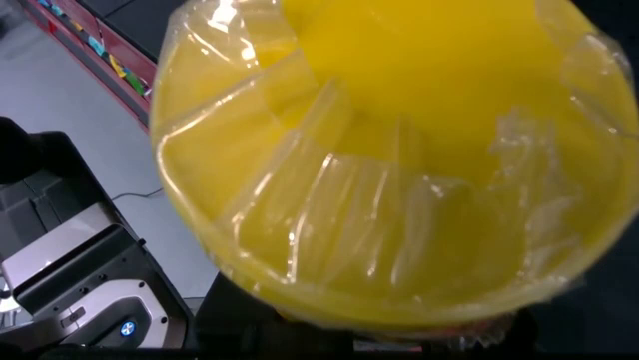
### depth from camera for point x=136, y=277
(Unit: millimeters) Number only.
445

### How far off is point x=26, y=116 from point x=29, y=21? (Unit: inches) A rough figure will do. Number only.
31

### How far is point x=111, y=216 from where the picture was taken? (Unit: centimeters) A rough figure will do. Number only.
47

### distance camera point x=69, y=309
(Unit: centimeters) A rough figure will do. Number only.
41

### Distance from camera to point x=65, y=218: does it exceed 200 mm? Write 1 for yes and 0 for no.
1

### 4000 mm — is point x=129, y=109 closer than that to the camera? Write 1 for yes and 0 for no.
1

